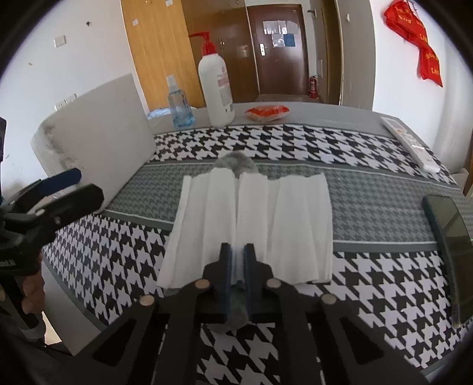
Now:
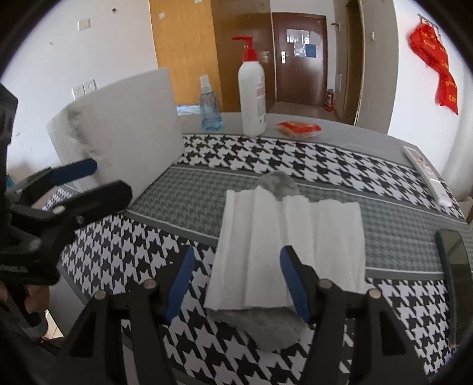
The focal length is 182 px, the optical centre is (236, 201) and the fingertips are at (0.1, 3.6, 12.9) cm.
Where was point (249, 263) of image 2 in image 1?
[203, 242]
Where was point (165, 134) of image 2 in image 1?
[133, 135]
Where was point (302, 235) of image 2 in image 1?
[257, 213]
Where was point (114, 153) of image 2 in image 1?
[87, 157]
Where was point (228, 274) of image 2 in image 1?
[180, 253]
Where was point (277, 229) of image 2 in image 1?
[232, 207]
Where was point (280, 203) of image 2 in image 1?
[236, 183]
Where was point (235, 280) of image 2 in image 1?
[187, 259]
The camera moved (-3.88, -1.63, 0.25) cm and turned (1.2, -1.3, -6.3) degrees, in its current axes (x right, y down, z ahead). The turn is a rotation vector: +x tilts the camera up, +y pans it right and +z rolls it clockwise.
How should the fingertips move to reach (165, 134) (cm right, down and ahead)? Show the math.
Match in image 1: (133, 135)
Lens distortion: too large to triangulate
Depth ≈ 25.6 cm
Right of the camera ≈ -11.2 cm
Down from the camera ≈ -10.5 cm
Offset = (right, down, depth) − fingertips = (-11.2, -10.5, 25.6) − (0.1, 3.6, 12.9) = (-11.3, -14.1, 12.7) cm
Would the fingertips close on that exact spot? no
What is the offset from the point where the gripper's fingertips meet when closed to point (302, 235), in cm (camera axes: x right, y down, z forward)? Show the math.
Match in image 1: (257, 213)
Lens distortion: too large to triangulate
Depth ≈ 15.3 cm
Right of the camera ≈ 5.9 cm
Down from the camera ≈ 3.1 cm
Offset = (right, down, depth) − fingertips = (5.9, 3.1, 15.3) − (0.1, 3.6, 12.9) = (5.8, -0.5, 2.4) cm
Would the fingertips close on that exact spot? no
